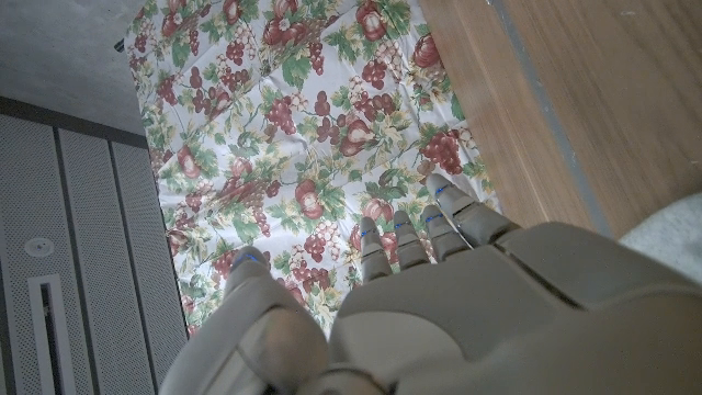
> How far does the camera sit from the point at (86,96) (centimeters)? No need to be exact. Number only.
111
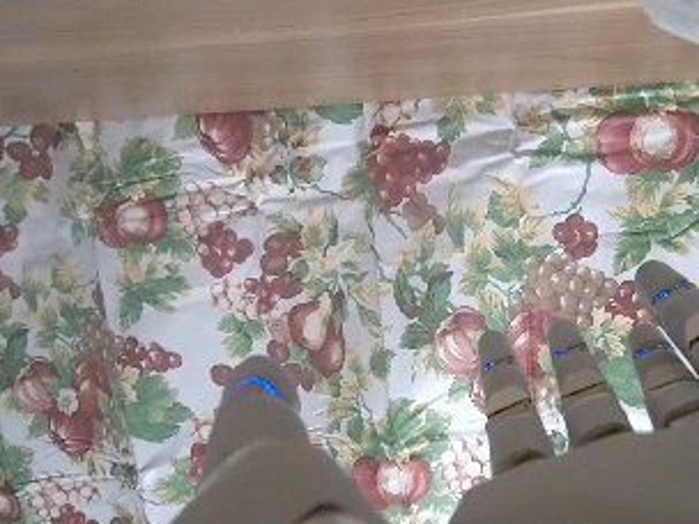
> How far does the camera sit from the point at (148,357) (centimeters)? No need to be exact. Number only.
67
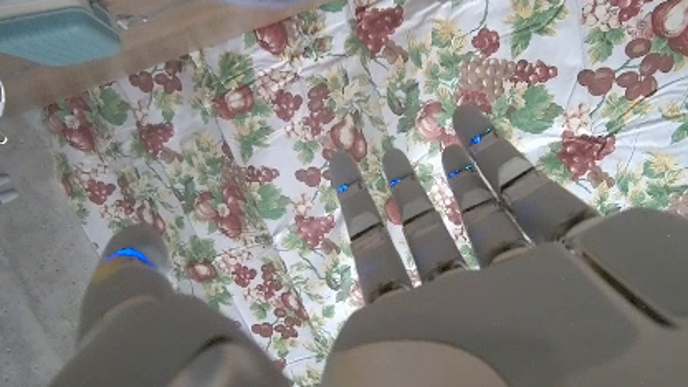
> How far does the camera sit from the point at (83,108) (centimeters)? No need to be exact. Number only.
83
